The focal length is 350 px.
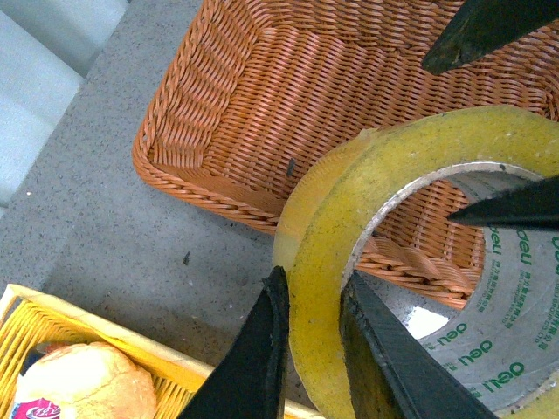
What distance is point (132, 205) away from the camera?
13.33 inches

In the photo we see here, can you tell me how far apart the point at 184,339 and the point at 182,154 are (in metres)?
0.158

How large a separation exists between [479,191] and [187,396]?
26.1 centimetres

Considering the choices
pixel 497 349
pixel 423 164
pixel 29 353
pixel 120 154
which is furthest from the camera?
pixel 120 154

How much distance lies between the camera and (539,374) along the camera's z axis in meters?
0.104

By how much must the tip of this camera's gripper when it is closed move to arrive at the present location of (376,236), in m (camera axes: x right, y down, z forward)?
(0.068, 0.000, 0.178)

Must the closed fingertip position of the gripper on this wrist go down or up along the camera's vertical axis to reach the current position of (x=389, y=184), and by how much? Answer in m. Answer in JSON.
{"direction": "up", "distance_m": 0.026}

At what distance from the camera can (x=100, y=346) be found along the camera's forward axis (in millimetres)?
245

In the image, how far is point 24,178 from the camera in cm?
37.4

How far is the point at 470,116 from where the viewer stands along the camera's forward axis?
3.57 inches

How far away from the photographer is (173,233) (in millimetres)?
323

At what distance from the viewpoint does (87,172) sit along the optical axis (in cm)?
35.9

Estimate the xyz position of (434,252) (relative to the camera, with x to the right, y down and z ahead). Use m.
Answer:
(0.123, 0.030, 0.274)

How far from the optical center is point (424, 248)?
277 mm

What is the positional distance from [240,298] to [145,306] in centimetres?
8.8

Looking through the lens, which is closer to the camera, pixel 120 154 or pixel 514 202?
pixel 514 202

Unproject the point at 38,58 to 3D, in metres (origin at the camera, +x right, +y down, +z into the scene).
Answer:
(-0.240, -0.157, 0.345)

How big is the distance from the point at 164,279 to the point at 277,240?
0.224 meters

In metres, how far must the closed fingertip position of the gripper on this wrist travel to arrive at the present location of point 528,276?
0.080

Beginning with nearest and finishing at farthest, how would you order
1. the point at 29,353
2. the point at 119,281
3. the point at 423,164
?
1. the point at 423,164
2. the point at 29,353
3. the point at 119,281

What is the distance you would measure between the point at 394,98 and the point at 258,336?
0.294m

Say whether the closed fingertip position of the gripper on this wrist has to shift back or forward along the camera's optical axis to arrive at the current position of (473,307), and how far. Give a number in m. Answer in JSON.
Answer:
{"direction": "forward", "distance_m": 0.038}

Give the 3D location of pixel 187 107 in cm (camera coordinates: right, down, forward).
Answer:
(-8.0, -9.4, 30.4)

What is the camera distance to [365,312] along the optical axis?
79 millimetres

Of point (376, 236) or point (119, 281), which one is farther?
point (119, 281)

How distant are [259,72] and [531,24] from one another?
27.0 cm

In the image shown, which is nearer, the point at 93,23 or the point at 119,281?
the point at 119,281
